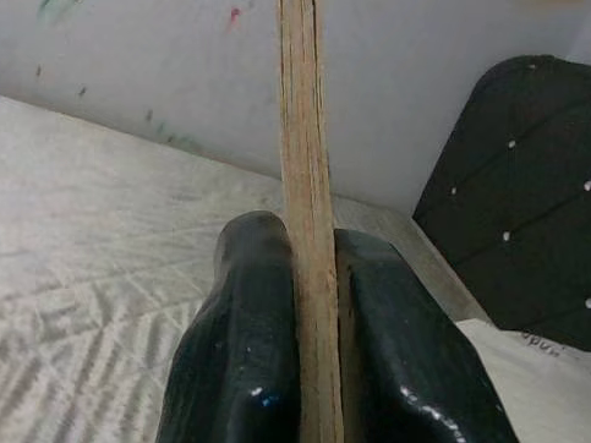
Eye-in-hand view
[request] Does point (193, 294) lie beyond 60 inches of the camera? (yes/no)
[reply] No.
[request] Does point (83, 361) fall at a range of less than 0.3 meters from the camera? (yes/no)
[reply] No.
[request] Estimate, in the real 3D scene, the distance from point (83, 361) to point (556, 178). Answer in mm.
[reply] 933
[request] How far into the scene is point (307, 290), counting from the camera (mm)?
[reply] 78
